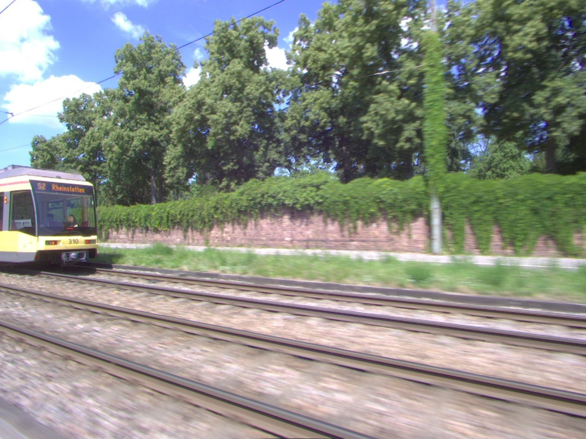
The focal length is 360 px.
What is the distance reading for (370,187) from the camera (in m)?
15.7

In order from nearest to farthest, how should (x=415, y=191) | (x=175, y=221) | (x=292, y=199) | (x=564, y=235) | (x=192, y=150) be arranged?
(x=564, y=235) → (x=415, y=191) → (x=292, y=199) → (x=175, y=221) → (x=192, y=150)

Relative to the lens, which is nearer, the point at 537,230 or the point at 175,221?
the point at 537,230

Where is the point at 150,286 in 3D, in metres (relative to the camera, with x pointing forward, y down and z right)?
(8.33, 1.49, -3.29)

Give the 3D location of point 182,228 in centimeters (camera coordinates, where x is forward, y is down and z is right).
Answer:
(2357, 58, -721)

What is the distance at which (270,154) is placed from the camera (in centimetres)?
2429

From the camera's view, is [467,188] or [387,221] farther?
[387,221]

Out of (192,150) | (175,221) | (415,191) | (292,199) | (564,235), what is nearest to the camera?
(564,235)

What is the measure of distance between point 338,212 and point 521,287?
1003cm

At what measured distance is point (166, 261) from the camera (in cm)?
1265

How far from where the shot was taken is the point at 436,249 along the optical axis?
13.5 metres

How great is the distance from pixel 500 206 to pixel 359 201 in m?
5.48

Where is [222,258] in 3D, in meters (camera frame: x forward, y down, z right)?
(11.40, 1.21, -2.25)

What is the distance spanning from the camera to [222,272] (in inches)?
419

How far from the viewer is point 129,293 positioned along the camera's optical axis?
8.37m

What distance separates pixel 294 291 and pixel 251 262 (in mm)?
3725

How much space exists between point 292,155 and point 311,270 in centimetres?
1668

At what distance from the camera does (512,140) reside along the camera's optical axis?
2006 centimetres

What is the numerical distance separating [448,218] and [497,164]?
3957 centimetres

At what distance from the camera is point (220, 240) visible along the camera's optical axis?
849 inches

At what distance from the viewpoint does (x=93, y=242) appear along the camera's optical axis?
11970 millimetres

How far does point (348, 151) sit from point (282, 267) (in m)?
18.7

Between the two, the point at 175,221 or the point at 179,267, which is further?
the point at 175,221
